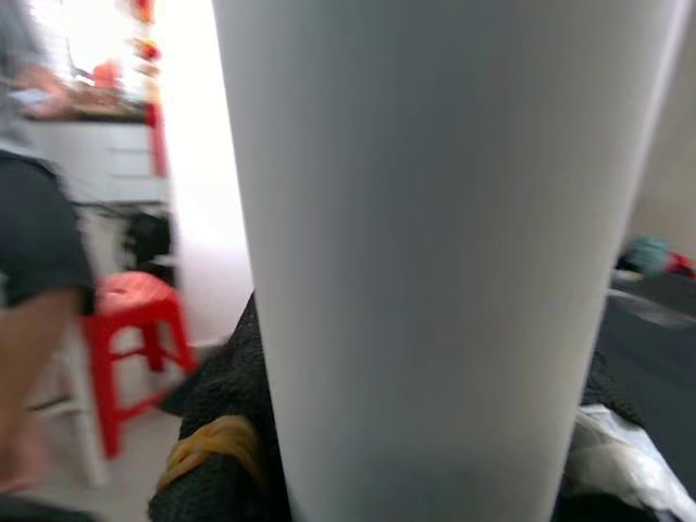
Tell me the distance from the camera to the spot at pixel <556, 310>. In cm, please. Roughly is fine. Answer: That's 5 cm.
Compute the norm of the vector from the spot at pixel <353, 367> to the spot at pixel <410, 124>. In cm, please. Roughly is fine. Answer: About 3 cm apart.
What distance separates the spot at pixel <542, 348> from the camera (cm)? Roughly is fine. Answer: About 5 cm.
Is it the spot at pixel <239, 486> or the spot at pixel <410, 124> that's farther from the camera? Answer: The spot at pixel <239, 486> lies farther out.
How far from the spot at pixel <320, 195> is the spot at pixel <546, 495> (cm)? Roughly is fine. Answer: Looks like 5 cm.
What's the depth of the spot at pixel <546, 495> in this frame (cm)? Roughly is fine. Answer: Approximately 6 cm.
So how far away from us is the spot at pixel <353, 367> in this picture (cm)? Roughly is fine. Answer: The depth is 5 cm.
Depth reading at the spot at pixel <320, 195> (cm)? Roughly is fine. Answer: Looks like 5 cm.
